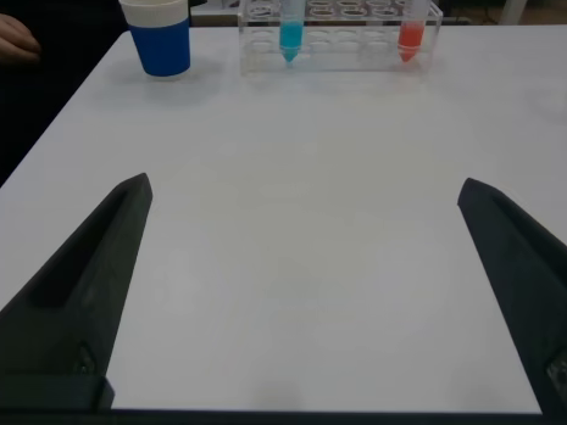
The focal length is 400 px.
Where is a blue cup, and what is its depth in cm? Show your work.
Location: (168, 21)
Endpoints: (131, 33), (188, 31)
Span in the image = √((188 − 131)² + (33 − 31)²) = 57 px
Real span ≈ 6.3 cm
Depth = focal length × real span ÷ span in the image = 400 × 6.3 ÷ 57 = 44.2 cm
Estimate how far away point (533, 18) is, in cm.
263.8
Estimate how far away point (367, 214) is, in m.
0.32
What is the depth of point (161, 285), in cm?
27.3
